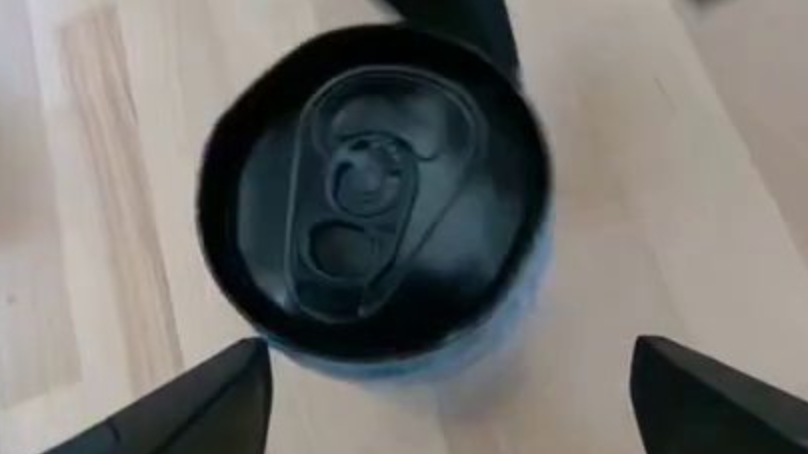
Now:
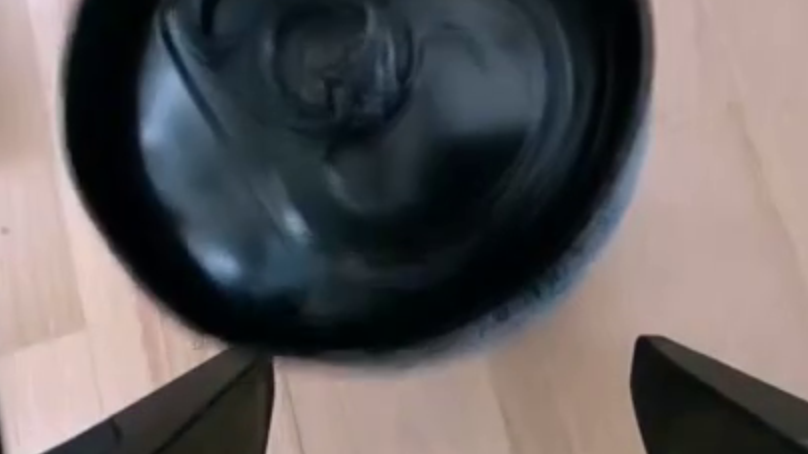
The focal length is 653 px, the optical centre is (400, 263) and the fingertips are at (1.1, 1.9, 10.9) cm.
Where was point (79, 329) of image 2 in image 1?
[75, 383]
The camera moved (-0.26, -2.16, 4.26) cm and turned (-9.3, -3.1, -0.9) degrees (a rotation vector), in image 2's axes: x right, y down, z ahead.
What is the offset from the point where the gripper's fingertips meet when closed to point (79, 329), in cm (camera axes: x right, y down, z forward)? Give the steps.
Same point in image 1: (75, 383)
Lens distortion: small
With the camera's turn undone = (75, 383) rotated by (9.3, 3.1, 0.9) degrees = (122, 269)
Parallax in y = 269 − 329 = -60 px
Pixels from centre = 269 − 263 = 6 px
Depth = (focal length × move down − pixels from centre × move ahead) / parallax = (653 × (-2.16) − 6 × 4.26) / (-60) = (-1410.48 − 25.56) / (-60) = -1436.04 / (-60) = 23.9 cm
Right of the camera = (x − centre x) × depth / focal length = (79 − 400) × 23.9 / 653 = -11.7 cm
Down from the camera = (y − centre y) × depth / focal length = (329 − 263) × 23.9 / 653 = 2.4 cm
From the fingertips = (right, down, depth) − fingertips = (-11.7, 2.4, 23.9) − (1.1, 1.9, 10.9) = (-12.8, 0.5, 13.0) cm
Would the fingertips close on that exact spot? no
